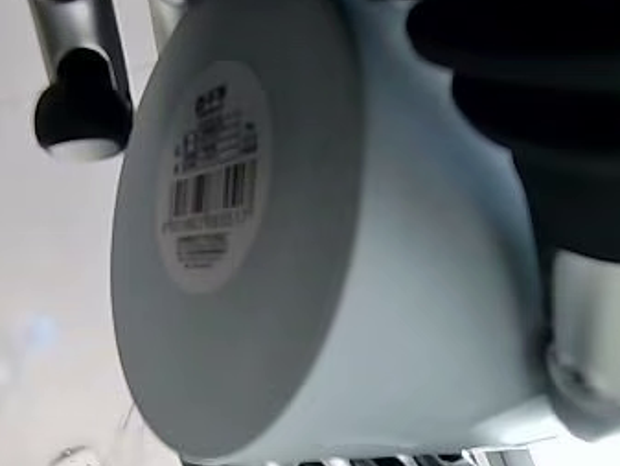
**Compare the depth of the surface at column 310, row 209 and the surface at column 83, row 15; which is closer to the camera?**
surface at column 310, row 209

**Please tell me the depth of the surface at column 543, row 374 as seen from the camera. [cm] Digits only.**
9

**If I'm looking through this camera, how far away is the surface at column 324, row 11, in cm? Digits only.**
8

